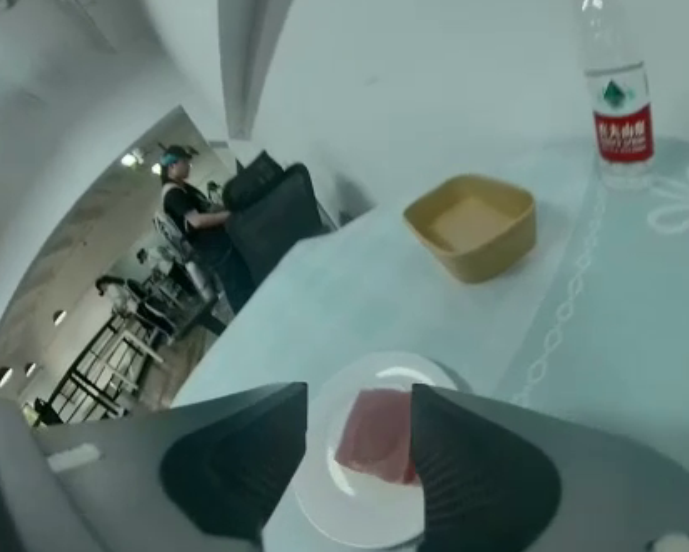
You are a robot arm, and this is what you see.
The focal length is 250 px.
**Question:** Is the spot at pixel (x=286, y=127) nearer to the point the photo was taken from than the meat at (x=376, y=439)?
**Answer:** No.

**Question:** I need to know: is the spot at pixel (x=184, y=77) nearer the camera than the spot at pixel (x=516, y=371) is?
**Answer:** No.

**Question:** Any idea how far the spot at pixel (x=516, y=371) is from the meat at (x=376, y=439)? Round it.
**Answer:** 0.12 m.

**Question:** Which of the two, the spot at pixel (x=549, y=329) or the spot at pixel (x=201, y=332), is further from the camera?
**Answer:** The spot at pixel (x=201, y=332).

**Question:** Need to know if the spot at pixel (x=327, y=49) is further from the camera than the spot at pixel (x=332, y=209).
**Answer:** No.

